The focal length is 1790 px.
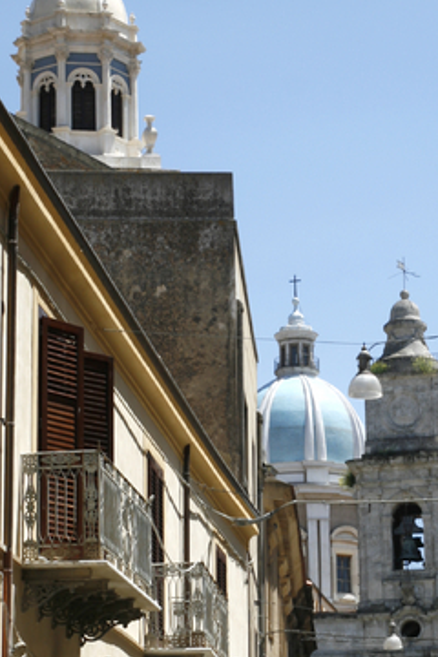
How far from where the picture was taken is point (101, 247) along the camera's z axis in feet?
98.9

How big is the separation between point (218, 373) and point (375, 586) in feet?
147

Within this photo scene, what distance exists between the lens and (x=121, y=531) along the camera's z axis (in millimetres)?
15553

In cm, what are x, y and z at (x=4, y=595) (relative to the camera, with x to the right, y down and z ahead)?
(-163, 203, 1356)

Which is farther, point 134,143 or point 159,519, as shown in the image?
point 134,143

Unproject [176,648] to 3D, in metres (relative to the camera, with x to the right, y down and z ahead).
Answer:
(-0.50, 3.71, 20.64)

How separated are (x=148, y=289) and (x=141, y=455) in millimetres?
10434

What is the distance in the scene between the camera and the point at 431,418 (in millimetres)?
72688

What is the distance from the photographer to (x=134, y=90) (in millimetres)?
47001

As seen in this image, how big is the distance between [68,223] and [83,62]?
31485mm

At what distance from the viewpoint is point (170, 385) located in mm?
21141

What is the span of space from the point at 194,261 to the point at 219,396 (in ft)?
7.54

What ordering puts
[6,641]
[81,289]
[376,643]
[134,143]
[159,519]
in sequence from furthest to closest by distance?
[376,643], [134,143], [159,519], [81,289], [6,641]

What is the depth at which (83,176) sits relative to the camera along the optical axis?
30.5m

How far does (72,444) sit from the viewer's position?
15.6 metres

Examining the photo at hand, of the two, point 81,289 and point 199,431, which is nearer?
point 81,289

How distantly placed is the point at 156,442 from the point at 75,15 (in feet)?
90.4

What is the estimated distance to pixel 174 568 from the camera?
66.2 ft

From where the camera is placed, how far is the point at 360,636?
74173 mm

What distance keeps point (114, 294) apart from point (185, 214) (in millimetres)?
12761

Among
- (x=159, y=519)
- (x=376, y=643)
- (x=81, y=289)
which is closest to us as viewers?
(x=81, y=289)

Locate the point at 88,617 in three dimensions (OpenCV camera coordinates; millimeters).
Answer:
(-1138, 2519, 15559)

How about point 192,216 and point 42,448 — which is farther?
point 192,216
